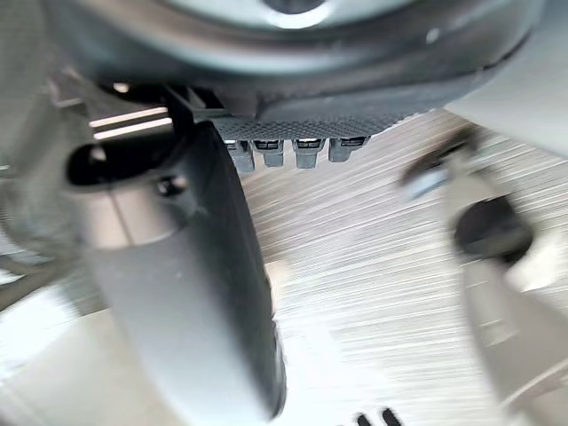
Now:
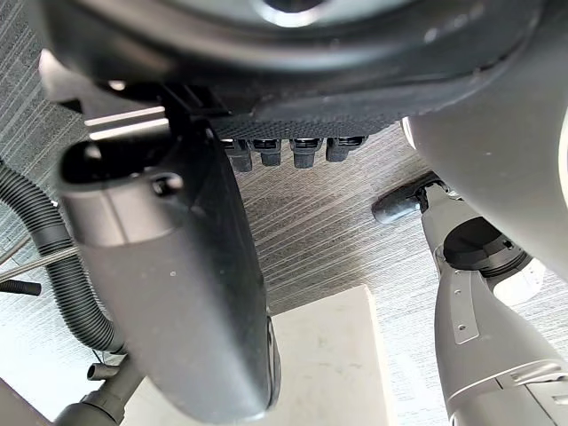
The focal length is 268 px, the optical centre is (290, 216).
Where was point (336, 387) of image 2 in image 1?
hidden
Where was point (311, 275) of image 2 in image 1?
hidden
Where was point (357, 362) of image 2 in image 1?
hidden
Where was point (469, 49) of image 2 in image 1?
on the gripper
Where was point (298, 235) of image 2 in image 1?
hidden
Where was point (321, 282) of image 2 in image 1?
hidden
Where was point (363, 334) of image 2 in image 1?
hidden
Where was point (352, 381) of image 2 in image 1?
hidden
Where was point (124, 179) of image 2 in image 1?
on the gripper
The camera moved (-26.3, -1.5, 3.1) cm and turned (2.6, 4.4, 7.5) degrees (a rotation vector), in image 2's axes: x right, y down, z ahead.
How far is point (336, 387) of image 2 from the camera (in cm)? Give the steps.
Match in image 1: hidden, so can't triangulate
Estimated depth ≈ 52.9 cm
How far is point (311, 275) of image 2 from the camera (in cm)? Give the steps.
Match in image 1: hidden, so can't triangulate
Estimated depth ≈ 80.0 cm
